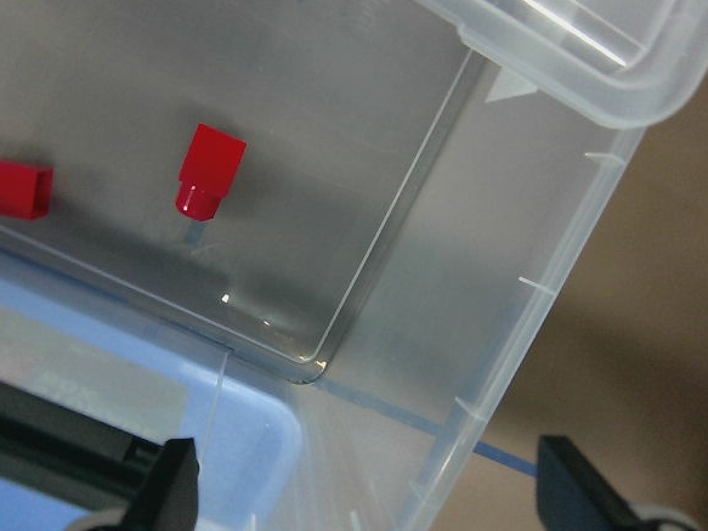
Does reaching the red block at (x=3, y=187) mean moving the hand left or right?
Left
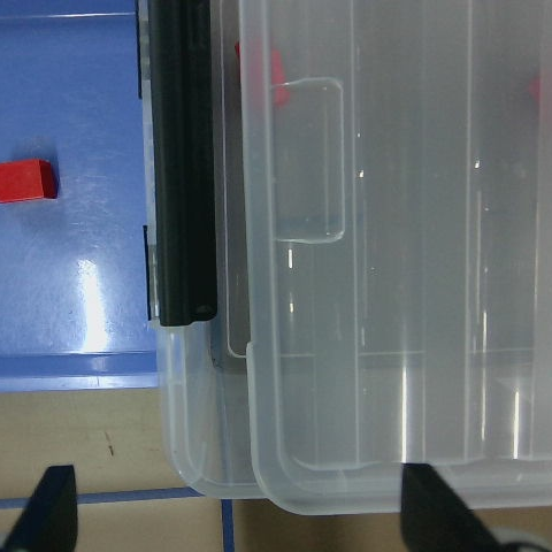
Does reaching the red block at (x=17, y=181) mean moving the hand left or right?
Left
